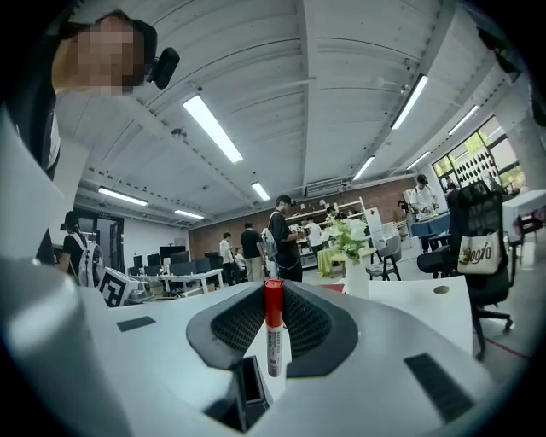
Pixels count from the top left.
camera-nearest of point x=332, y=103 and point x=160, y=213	point x=332, y=103
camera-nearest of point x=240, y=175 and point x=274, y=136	point x=274, y=136
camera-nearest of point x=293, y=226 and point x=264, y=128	point x=264, y=128
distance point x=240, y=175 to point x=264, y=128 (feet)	4.8
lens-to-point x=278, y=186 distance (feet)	13.8
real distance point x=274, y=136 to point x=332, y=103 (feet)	3.8
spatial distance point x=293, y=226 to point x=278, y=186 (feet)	4.7
